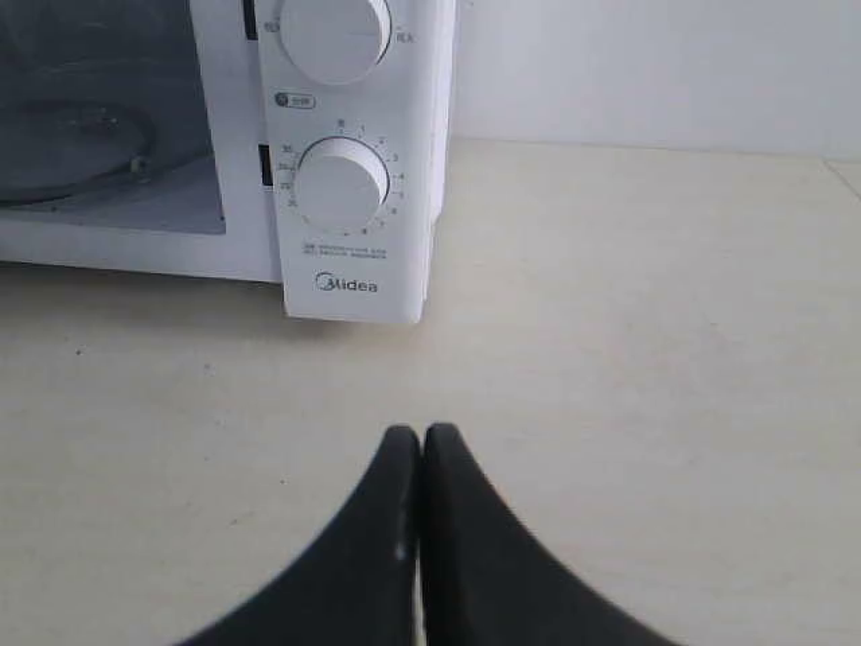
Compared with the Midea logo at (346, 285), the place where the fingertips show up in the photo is lower.
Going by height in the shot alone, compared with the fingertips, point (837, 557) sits lower.
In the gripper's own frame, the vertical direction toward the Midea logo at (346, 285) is down.
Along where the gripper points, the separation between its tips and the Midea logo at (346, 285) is 25 cm.
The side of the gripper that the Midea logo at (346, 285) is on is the left.
